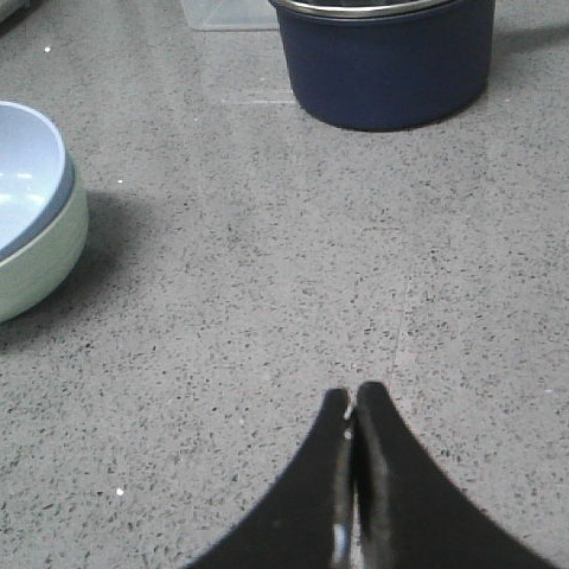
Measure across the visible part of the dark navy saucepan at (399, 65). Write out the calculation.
Physical size ≈ 14.8 cm
Edge pixels: (287, 65), (488, 65)
Apparent size = 488 - 287 = 201 px
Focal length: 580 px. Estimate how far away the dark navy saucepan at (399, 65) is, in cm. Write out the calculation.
Depth = focal length × physical size / apparent size = 580 × 14.8 / 201 = 42.7 cm
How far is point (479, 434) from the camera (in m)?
0.256
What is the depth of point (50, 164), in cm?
35.1
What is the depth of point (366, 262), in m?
0.337
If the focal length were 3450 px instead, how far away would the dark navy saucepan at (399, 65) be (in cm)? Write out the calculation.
Depth = focal length × physical size / apparent size = 3450 × 14.8 / 201 = 254.0 cm
